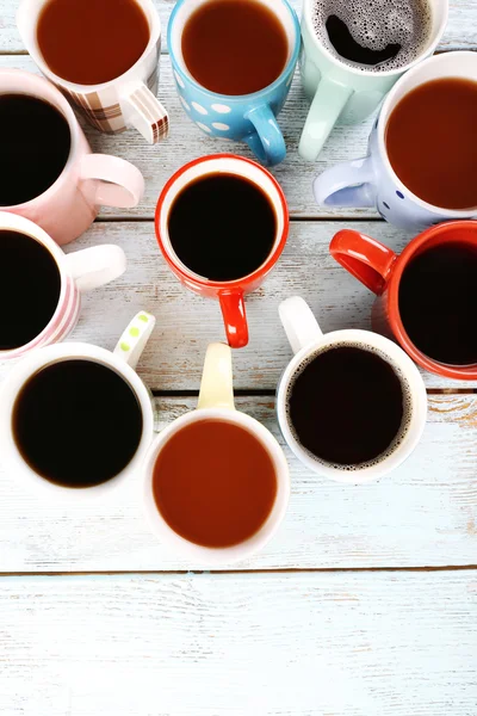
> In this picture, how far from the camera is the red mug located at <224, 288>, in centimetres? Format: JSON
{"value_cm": 50.4}
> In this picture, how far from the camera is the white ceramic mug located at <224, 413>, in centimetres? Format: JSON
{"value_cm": 51.0}
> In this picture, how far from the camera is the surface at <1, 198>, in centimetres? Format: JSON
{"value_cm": 52.5}
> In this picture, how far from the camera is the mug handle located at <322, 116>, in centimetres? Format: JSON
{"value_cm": 51.3}
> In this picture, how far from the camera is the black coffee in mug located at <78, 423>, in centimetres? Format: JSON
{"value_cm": 52.6}
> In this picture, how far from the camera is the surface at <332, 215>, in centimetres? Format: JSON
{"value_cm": 57.6}
